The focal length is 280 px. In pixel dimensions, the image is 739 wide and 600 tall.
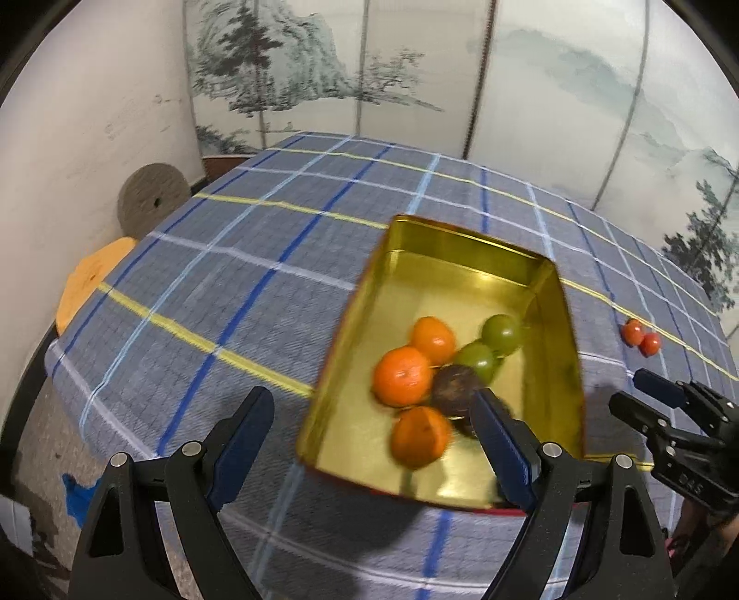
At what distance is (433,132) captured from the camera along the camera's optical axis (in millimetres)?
802

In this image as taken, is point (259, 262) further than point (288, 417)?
Yes

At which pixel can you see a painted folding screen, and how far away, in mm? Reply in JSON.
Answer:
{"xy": [508, 92], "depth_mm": 571}

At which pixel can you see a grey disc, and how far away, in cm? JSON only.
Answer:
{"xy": [151, 197], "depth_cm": 104.5}

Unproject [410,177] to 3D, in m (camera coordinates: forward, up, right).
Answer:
(0.433, 0.224, 0.068)

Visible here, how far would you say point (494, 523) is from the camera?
140mm

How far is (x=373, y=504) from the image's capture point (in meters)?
0.15

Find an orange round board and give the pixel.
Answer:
(93, 282)

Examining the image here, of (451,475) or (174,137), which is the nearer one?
(451,475)

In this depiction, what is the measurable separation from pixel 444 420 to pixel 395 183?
0.37m

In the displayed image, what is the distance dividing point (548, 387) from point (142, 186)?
1.65 meters

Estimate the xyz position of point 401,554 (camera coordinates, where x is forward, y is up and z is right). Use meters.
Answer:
(0.128, -0.151, 0.019)

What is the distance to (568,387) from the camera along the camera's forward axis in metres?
0.17

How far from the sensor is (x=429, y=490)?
0.513 feet

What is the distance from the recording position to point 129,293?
0.789 ft

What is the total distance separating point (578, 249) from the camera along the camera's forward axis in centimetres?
35.4

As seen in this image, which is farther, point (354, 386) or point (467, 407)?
point (354, 386)

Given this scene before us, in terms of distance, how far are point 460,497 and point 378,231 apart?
28.5 centimetres

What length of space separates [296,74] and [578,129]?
1.09m

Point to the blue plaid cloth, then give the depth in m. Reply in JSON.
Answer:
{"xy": [259, 258], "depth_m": 0.284}

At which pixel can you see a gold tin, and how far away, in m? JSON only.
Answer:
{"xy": [444, 277], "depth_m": 0.280}

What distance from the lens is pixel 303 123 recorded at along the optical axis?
1.03 m
